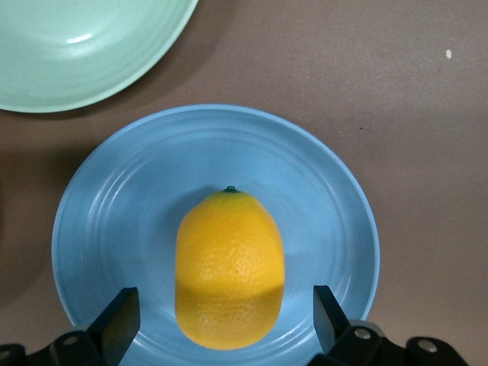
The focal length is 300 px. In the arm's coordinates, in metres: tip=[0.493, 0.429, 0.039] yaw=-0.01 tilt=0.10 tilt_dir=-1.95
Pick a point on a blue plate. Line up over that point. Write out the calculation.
Blue plate: pixel (107, 221)
Spot straight below the gripper: (226, 291)
Offset right in the picture ≈ -0.075 m
Offset up in the picture ≈ 0.033 m
Picture right, in the arm's axes = (cos(yaw), sin(yaw)) = (cos(-0.01), sin(-0.01)) = (1.000, -0.010)
Picture up, in the arm's axes = (-sin(yaw), cos(yaw)) = (0.010, 1.000)
Move = offset right · picture right + offset up · picture up = -0.075 · (1.000, -0.010) + 0.033 · (0.010, 1.000) = (-0.075, 0.034) m
New position = tip + move = (0.493, 0.429) + (-0.075, 0.034) = (0.418, 0.463) m
Distance to move = √((-0.075)² + 0.034²) = 0.082 m
Lined up before the move (within 0.02 m)? 0.082 ≥ 0.02, so no
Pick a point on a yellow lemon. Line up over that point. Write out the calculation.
Yellow lemon: pixel (229, 263)
Spot straight below the gripper: (226, 291)
Offset right in the picture ≈ 0.004 m
Offset up in the picture ≈ 0.028 m
Picture right, in the arm's axes = (cos(yaw), sin(yaw)) = (cos(-0.01), sin(-0.01)) = (1.000, -0.010)
Picture up, in the arm's axes = (-sin(yaw), cos(yaw)) = (0.010, 1.000)
Move = offset right · picture right + offset up · picture up = 0.004 · (1.000, -0.010) + 0.028 · (0.010, 1.000) = (0.004, 0.028) m
New position = tip + move = (0.493, 0.429) + (0.004, 0.028) = (0.497, 0.457) m
Distance to move = √(0.004² + 0.028²) = 0.028 m
Lined up before the move (within 0.02 m)? 0.028 ≥ 0.02, so no
